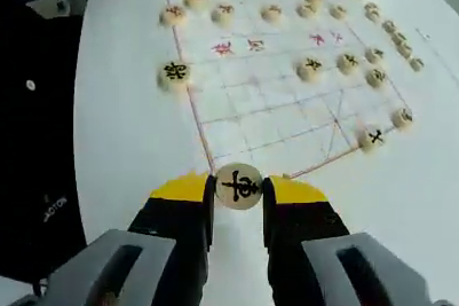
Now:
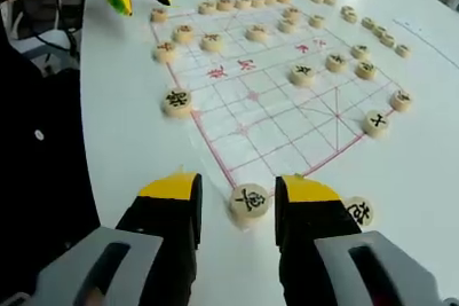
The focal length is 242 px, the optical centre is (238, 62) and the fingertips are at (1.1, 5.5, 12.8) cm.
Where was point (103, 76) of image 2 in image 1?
[106, 32]
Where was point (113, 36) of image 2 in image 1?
out of view
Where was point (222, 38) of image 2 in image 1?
[236, 11]
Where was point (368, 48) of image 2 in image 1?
[383, 54]
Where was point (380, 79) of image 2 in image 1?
[388, 91]
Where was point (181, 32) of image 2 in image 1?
out of view
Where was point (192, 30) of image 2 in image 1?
out of view
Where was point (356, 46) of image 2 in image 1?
[373, 49]
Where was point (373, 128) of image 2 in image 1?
[369, 144]
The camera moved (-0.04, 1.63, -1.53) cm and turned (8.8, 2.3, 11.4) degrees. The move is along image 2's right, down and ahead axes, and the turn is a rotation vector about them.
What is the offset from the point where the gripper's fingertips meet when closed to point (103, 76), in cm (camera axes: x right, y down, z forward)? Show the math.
Match in image 1: (106, 32)
Lens distortion: too large to triangulate
Depth ≈ 23.2 cm
Right of the camera ≈ -14.6 cm
Down from the camera ≈ 1.5 cm
From the fingertips = (right, down, depth) − fingertips = (-14.6, 1.5, 23.2) − (1.1, 5.5, 12.8) = (-15.7, -4.0, 10.4) cm
Between the fingers? no
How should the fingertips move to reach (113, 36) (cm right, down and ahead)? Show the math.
Match in image 1: out of view, so can't triangulate
Depth ≈ 29.4 cm
Right of the camera ≈ -16.8 cm
Down from the camera ≈ -3.6 cm
From the fingertips = (right, down, depth) − fingertips = (-16.8, -3.6, 29.4) − (1.1, 5.5, 12.8) = (-17.9, -9.1, 16.6) cm
Between the fingers? no
